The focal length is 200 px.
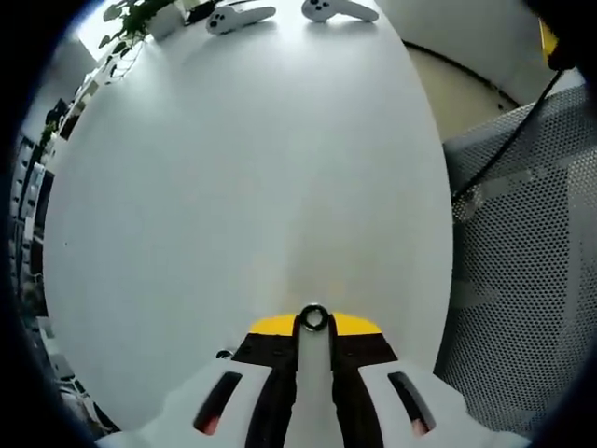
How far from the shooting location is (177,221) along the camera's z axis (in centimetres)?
13.7

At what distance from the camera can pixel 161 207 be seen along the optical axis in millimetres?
140

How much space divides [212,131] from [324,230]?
0.136 metres

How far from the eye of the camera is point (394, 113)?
0.481 feet

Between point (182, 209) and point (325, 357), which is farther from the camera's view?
point (182, 209)

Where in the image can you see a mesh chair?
(522, 261)

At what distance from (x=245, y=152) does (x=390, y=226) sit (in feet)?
0.404

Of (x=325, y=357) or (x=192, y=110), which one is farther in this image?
(x=192, y=110)

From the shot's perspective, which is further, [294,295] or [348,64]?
[348,64]

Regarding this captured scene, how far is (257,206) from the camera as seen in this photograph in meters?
0.136

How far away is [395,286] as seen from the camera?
12.2 centimetres

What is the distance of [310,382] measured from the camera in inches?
4.43

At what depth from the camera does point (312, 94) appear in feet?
0.501

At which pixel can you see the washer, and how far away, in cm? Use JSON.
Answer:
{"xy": [313, 318], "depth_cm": 12.1}

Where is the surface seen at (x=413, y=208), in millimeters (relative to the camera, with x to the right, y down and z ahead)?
(76, -14, 131)

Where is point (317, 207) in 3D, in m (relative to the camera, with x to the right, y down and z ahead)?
(0.005, -0.013, 0.134)

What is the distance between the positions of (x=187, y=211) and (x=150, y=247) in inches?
2.15

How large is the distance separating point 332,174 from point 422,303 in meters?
0.115

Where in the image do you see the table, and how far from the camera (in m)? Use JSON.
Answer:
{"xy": [233, 168], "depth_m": 0.142}

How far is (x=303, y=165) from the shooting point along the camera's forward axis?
14.0 centimetres
